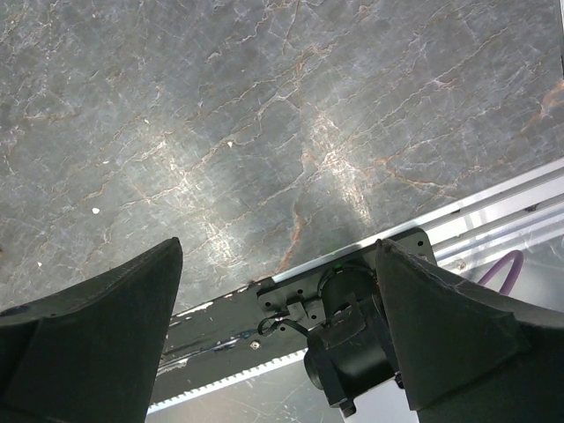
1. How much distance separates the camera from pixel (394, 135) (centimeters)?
32.9 cm
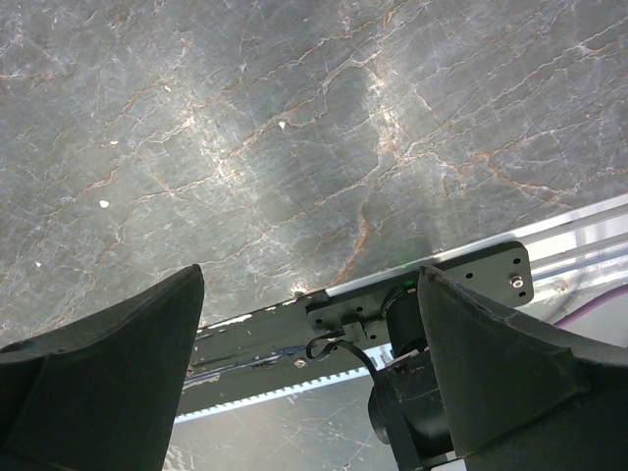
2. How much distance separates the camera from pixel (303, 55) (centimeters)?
24.4 cm
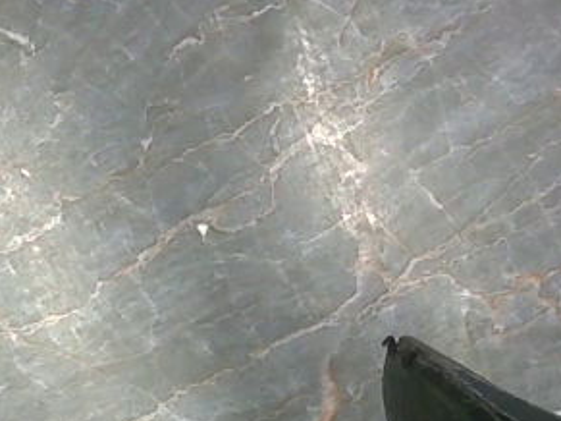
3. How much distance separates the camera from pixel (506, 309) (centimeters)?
35.6 cm
